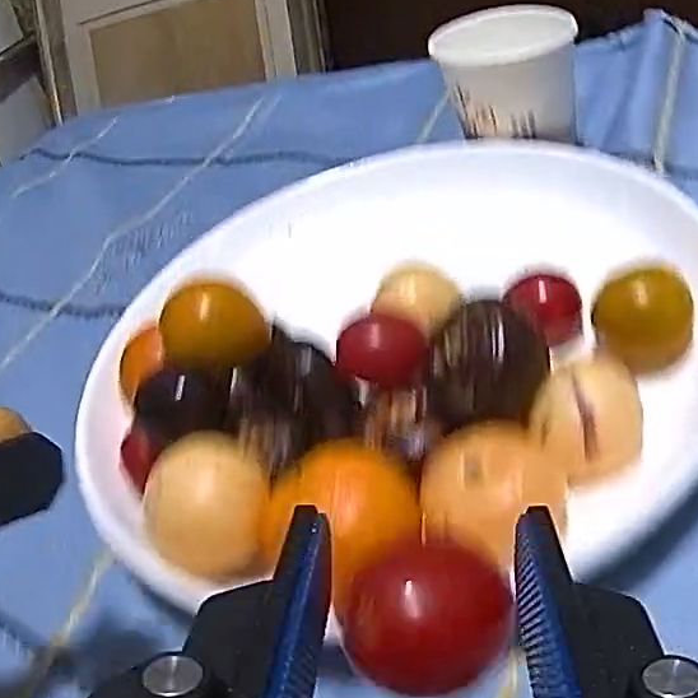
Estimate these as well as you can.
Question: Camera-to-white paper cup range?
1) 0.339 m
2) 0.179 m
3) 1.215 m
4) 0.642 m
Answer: 1

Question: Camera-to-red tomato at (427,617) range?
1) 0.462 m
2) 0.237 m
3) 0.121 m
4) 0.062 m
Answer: 3

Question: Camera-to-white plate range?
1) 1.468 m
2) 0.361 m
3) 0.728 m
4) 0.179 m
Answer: 2

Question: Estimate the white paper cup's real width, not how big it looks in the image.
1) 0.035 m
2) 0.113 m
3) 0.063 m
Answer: 3

